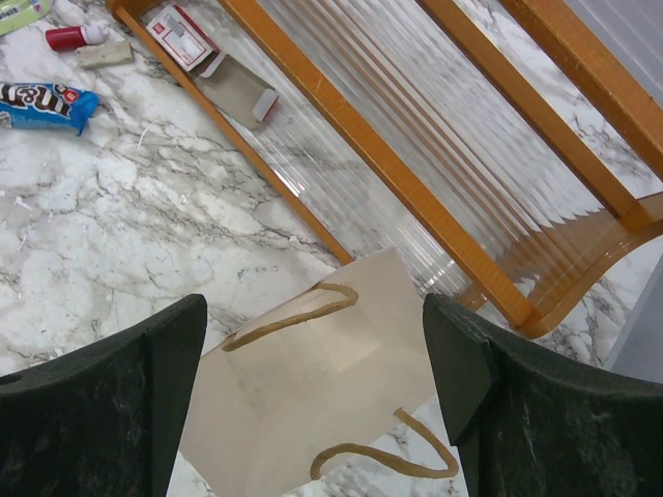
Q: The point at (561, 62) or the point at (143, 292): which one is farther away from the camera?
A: point at (143, 292)
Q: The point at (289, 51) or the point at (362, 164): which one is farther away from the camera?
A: point at (362, 164)
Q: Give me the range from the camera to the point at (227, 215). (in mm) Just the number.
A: 430
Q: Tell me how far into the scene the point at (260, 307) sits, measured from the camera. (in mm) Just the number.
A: 422
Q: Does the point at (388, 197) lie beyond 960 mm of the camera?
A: No
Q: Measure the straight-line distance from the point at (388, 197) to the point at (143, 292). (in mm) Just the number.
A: 277
